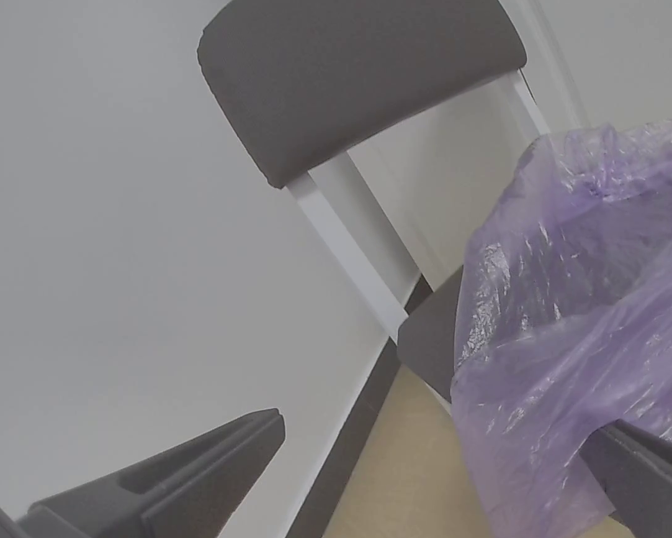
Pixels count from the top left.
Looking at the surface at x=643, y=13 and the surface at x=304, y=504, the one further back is the surface at x=304, y=504.
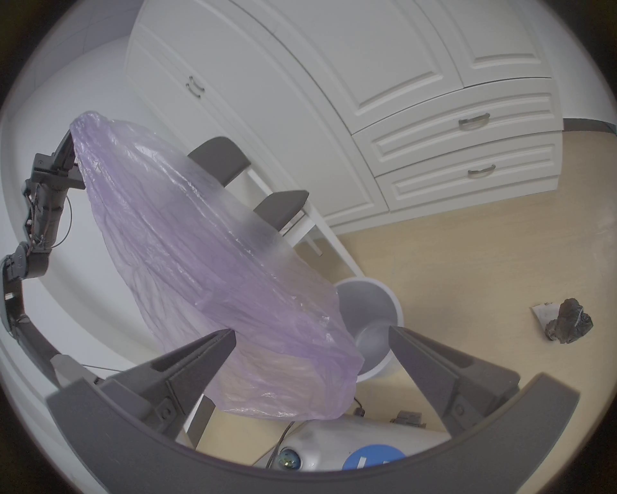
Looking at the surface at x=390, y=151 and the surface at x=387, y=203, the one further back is the surface at x=387, y=203.
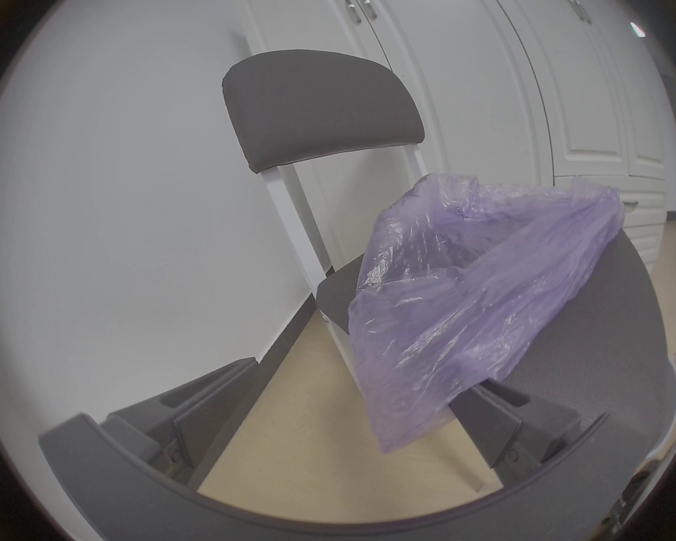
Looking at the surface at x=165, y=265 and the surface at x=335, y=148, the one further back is the surface at x=165, y=265.
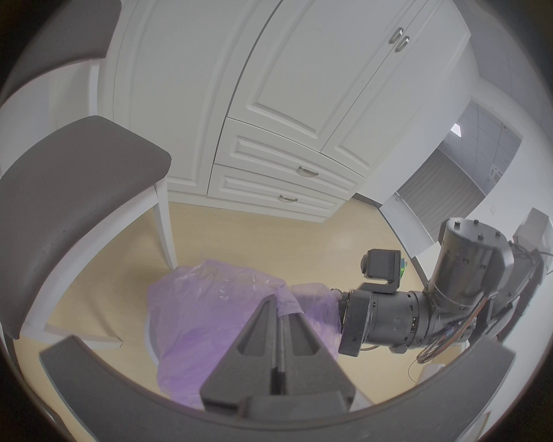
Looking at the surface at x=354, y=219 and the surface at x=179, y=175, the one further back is the surface at x=354, y=219.
